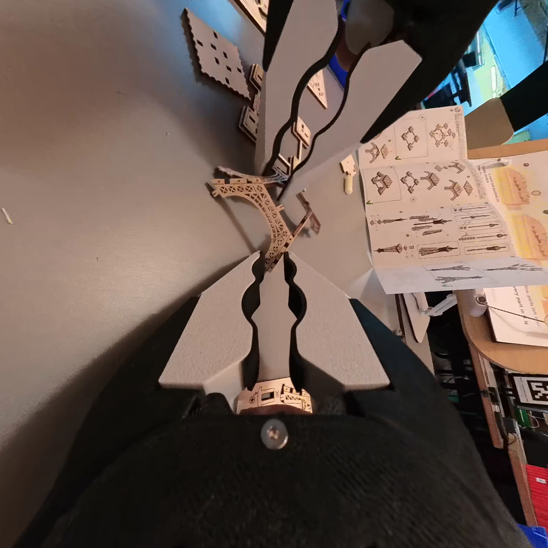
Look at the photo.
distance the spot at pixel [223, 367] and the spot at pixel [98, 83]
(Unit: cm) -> 14.1
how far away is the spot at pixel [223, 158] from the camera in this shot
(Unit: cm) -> 15.7
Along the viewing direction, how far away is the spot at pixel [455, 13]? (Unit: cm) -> 9.7
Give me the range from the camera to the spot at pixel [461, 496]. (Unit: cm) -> 4.1
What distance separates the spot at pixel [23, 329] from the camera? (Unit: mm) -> 75
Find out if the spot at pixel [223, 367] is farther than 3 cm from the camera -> Yes.
